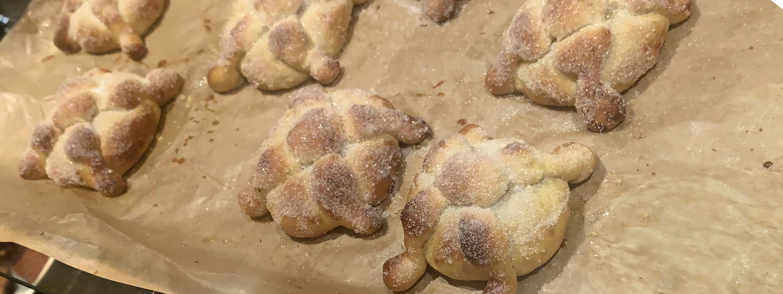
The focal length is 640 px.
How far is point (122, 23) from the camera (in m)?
0.400
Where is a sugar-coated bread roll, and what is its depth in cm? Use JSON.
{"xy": [98, 128], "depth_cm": 36.5}
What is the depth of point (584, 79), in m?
0.310
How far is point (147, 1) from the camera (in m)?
0.402
